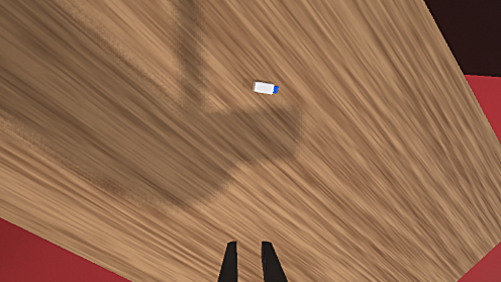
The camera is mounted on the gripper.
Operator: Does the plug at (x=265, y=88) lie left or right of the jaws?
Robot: right
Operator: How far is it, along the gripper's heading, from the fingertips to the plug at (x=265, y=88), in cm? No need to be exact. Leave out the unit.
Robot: 22
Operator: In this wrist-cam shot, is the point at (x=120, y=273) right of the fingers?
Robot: no
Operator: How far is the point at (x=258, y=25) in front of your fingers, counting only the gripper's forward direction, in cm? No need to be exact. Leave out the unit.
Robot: 24
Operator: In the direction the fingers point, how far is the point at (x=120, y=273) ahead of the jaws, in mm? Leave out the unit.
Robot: 135
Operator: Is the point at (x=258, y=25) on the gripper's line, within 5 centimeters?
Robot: no
